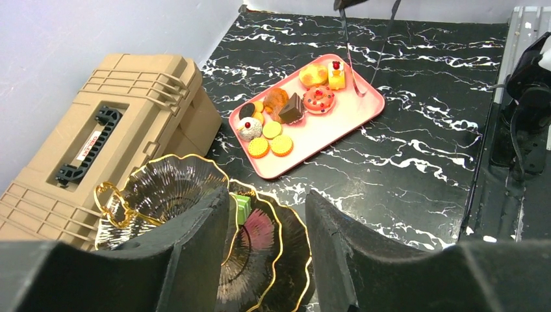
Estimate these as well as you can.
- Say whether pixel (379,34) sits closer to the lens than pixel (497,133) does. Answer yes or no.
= No
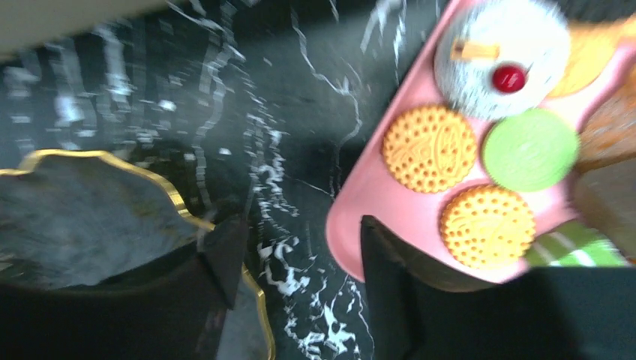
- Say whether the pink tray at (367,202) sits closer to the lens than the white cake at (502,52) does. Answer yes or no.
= No
